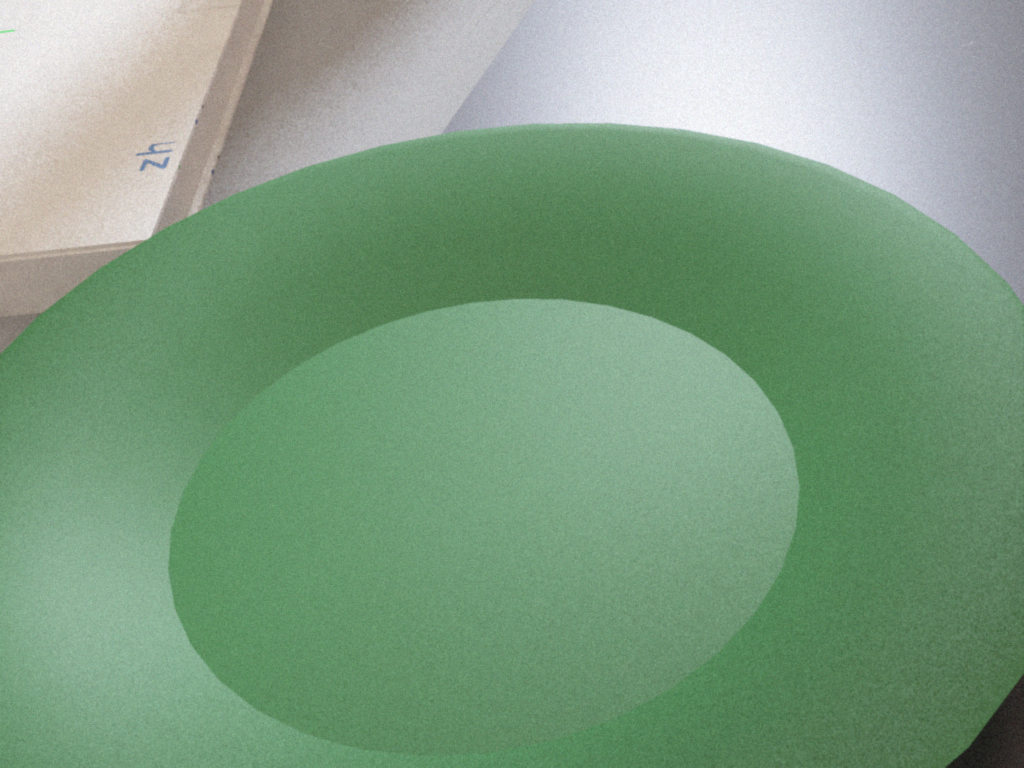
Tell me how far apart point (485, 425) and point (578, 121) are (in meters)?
0.11

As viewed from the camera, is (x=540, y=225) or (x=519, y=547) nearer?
(x=519, y=547)

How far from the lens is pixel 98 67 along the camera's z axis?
34.7cm

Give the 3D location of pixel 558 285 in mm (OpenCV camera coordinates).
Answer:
(9, -18, 265)

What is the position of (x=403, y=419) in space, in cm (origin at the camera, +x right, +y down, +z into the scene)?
(-1.9, 0.6, 24.3)

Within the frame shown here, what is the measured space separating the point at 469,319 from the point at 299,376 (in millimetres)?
33

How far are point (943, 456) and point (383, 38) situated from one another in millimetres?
216

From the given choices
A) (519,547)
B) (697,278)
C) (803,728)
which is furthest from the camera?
(697,278)

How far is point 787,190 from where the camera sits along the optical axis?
257 millimetres

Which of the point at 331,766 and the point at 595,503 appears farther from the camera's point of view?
the point at 595,503

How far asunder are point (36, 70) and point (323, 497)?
17.7cm

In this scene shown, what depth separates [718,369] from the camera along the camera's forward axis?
24.2 centimetres

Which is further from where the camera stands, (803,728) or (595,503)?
(595,503)

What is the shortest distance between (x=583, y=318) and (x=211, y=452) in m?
0.07

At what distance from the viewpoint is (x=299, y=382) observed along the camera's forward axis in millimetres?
255

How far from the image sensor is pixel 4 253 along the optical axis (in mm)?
286

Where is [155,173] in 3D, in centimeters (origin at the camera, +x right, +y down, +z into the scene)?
(-7.7, -4.5, 30.3)

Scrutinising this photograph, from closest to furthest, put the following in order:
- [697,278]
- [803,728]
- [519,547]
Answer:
1. [803,728]
2. [519,547]
3. [697,278]

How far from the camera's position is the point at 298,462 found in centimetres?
23.8

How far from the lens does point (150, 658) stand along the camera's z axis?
20.6 centimetres

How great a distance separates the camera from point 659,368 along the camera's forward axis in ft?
0.80

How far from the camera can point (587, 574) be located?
21.0cm

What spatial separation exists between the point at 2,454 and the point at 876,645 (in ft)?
0.47
